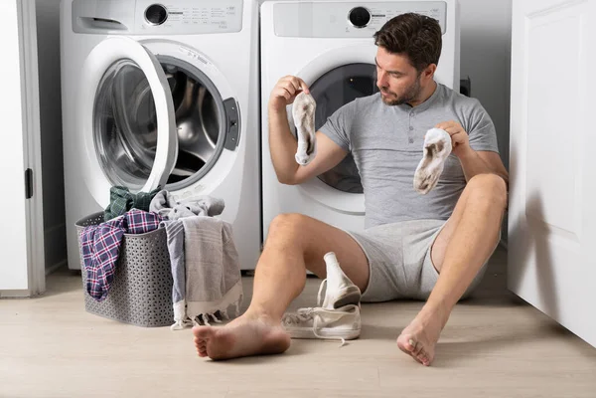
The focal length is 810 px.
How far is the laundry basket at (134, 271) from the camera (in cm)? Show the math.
Opposite edges: (102, 211), (102, 317)
Actual span across the view ≈ 23.8 cm
Apparent span = 317 - 211 = 106 px
Distance = focal length × actual span / apparent span = 810 × 23.8 / 106 = 181.9 cm
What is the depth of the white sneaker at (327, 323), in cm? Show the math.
Opposite edges: (284, 328), (361, 324)
Actual span across the view ≈ 16.2 cm
Apparent span = √((361 - 284)² + (328 - 324)²) = 77 px
Distance = focal length × actual span / apparent span = 810 × 16.2 / 77 = 170.4 cm
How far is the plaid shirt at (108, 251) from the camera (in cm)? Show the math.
Opposite edges: (155, 212), (91, 297)
Actual span across the view ≈ 24.0 cm
Apparent span = √((155 - 91)² + (297 - 212)²) = 106 px
Distance = focal length × actual span / apparent span = 810 × 24.0 / 106 = 183.4 cm
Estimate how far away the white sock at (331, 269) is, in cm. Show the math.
Opposite edges: (331, 251), (334, 286)
Actual span across the view ≈ 7.4 cm
Apparent span = √((334 - 331)² + (286 - 251)²) = 35 px
Distance = focal length × actual span / apparent span = 810 × 7.4 / 35 = 171.3 cm
